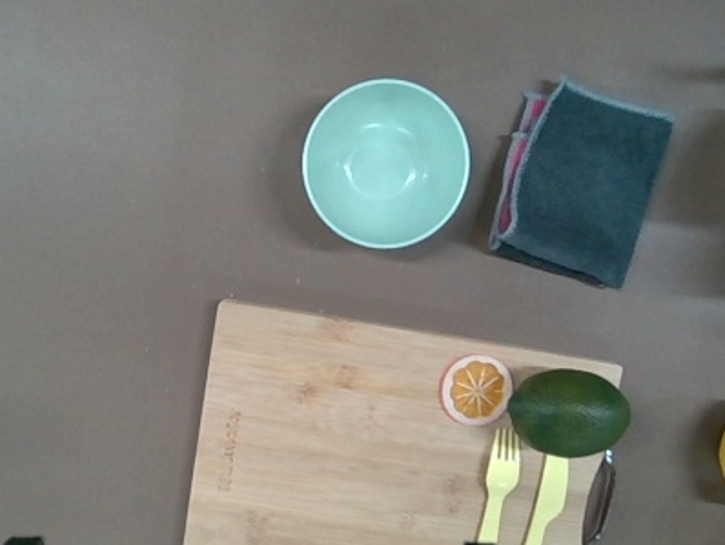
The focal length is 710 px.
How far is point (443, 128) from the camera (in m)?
0.52
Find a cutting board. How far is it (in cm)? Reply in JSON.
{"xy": [336, 491], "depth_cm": 57.9}
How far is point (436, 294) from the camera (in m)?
0.57
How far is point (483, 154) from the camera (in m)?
0.56
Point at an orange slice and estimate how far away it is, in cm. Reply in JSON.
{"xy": [478, 381], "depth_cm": 56.2}
